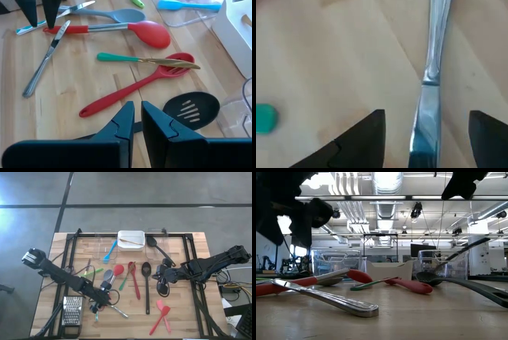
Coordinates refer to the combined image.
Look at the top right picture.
Input: how much do we translate the arm in the plane perpendicular to the gripper's axis to target the metal knife at <432, 51>
Output: Right by 1.0 cm / up by 0.8 cm
Input: Along the gripper's axis, how far is the metal knife at <432, 51> ahead of the jaws?
Output: 8.9 cm
